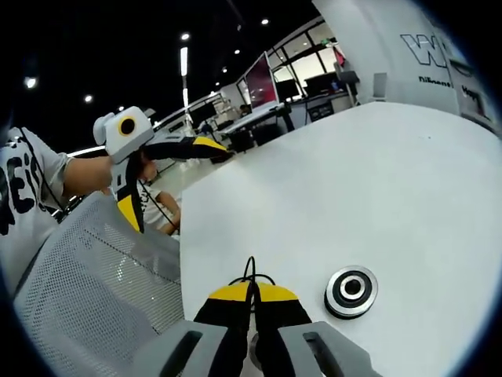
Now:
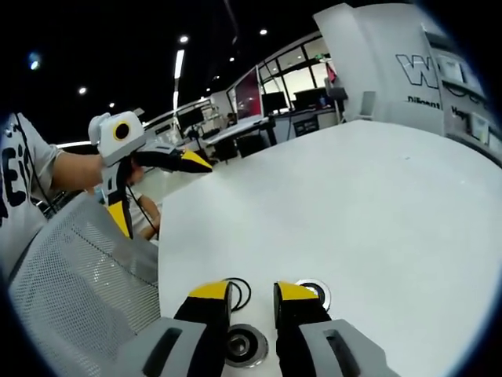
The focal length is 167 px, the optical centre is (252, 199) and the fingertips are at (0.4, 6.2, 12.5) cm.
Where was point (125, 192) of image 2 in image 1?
[136, 188]
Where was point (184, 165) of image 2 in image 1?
[197, 151]
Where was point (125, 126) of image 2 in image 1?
[130, 121]
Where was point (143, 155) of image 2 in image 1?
[152, 147]
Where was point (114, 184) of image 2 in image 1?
[123, 180]
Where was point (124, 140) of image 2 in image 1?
[130, 135]
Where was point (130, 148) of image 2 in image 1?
[138, 142]
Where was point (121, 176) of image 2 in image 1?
[131, 171]
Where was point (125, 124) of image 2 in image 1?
[129, 119]
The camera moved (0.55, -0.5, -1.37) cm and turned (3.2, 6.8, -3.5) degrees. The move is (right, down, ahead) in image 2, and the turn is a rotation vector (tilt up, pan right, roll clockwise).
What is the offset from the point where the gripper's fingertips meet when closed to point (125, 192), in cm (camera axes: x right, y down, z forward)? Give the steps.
In image 1: (136, 188)
Lens distortion: too large to triangulate
Depth by eye ~ 17.1 cm
Right of the camera ~ -16.7 cm
Down from the camera ~ -0.8 cm
From the fingertips = (right, down, depth) - fingertips = (-16.7, -0.8, 17.1) - (0.4, 6.2, 12.5) = (-17.1, -7.0, 4.6) cm
Would the fingertips close on that exact spot? no
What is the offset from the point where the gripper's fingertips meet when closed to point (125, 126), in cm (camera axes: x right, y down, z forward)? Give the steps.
In image 1: (130, 121)
Lens distortion: too large to triangulate
Depth by eye ~ 17.0 cm
Right of the camera ~ -18.5 cm
Down from the camera ~ -10.5 cm
From the fingertips = (right, down, depth) - fingertips = (-18.5, -10.5, 17.0) - (0.4, 6.2, 12.5) = (-18.9, -16.7, 4.5) cm
Would the fingertips close on that exact spot? no
